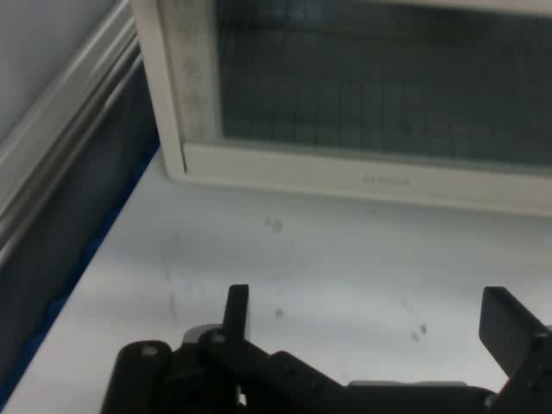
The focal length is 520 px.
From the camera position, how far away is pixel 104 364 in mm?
419

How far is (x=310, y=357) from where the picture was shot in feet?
1.392

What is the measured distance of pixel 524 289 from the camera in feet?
1.526

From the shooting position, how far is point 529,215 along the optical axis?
50.8 cm

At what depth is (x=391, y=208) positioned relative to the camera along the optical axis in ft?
1.702

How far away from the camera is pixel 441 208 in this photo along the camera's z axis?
1.706ft

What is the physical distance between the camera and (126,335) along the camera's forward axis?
43.3cm

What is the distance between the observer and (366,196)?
0.506 m
